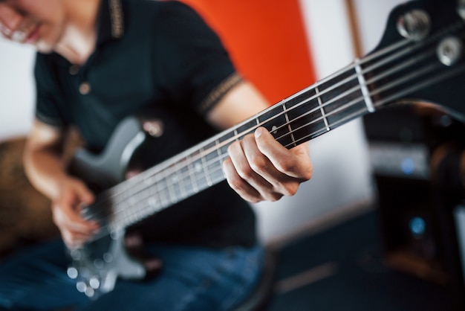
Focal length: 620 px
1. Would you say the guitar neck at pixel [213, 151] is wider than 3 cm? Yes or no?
yes
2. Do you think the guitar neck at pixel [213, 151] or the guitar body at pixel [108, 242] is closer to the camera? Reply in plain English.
The guitar neck is closest.
